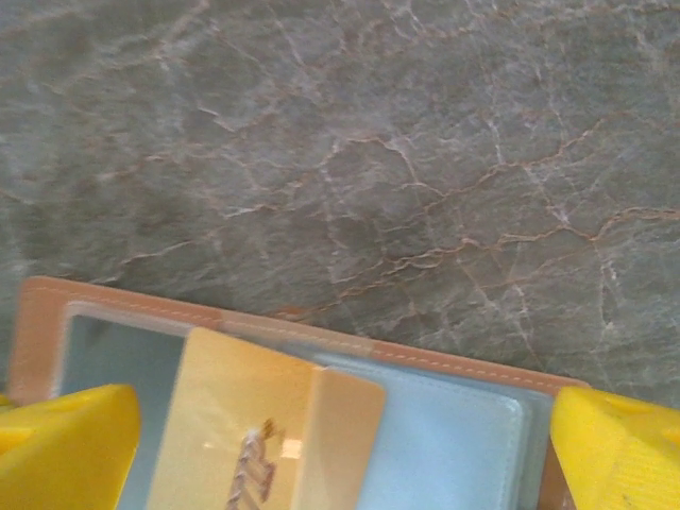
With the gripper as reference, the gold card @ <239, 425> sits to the left.
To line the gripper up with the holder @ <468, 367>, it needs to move 3.3 cm to the right.
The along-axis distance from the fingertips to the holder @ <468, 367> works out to 1.9 cm.
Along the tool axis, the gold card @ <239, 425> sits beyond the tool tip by 0.9 cm.
